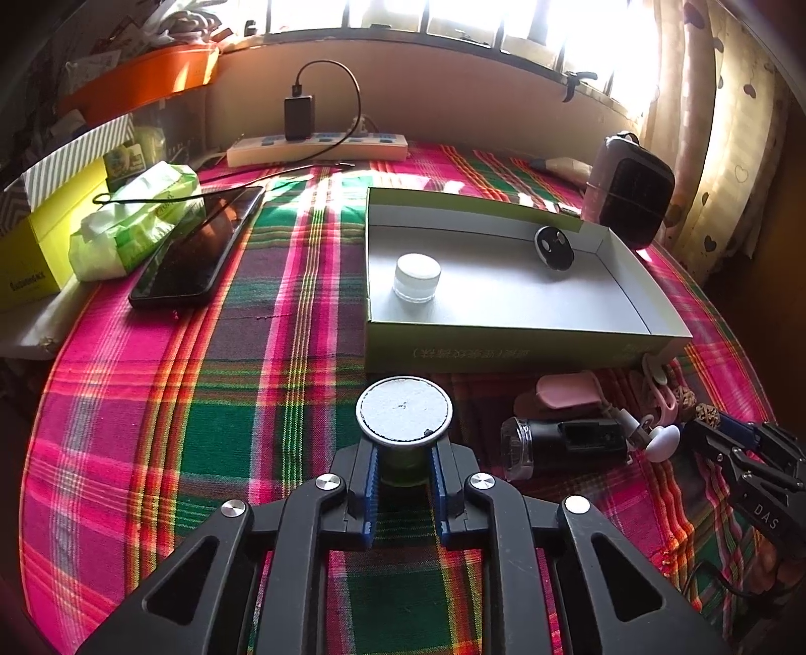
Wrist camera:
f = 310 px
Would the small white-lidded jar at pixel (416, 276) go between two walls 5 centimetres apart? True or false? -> True
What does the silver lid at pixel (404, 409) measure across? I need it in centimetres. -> 3 centimetres
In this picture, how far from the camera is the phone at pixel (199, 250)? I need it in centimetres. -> 19 centimetres
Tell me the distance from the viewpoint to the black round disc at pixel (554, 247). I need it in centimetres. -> 23 centimetres
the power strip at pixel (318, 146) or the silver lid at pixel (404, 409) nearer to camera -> The silver lid
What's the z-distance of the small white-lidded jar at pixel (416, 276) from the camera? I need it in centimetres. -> 17 centimetres
